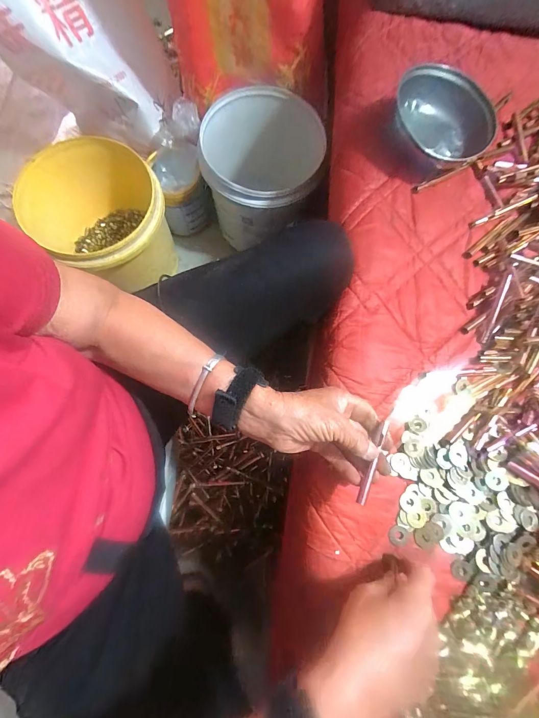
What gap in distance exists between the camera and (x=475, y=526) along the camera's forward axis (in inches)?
13.77

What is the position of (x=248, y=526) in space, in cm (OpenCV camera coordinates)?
(-4.3, 34.6, 65.1)

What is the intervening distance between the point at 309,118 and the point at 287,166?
0.125 metres

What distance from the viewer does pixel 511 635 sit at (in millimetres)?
333

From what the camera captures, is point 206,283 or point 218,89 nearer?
point 206,283

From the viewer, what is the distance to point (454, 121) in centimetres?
44.1

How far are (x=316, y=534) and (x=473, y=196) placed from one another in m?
0.495

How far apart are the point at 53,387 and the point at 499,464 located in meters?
0.454

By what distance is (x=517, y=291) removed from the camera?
1.301 ft

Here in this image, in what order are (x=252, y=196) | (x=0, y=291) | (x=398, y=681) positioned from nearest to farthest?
(x=0, y=291), (x=398, y=681), (x=252, y=196)

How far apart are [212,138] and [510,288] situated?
28.21 inches

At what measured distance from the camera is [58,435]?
0.728 feet

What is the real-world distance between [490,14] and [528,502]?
69.8 cm

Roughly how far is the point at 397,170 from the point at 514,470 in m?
0.404

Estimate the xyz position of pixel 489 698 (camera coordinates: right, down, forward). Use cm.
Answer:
(21.5, 33.2, 30.8)

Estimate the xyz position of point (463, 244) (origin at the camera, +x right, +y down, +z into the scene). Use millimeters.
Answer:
(264, -156, 428)

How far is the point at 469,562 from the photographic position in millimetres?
345

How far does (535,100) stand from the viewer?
1.582 feet

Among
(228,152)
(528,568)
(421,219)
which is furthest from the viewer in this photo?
(228,152)

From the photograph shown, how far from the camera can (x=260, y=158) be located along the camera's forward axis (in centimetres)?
85.5

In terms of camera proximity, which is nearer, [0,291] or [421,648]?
[0,291]

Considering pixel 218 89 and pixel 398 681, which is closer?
pixel 398 681

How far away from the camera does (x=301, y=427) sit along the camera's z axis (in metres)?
0.290
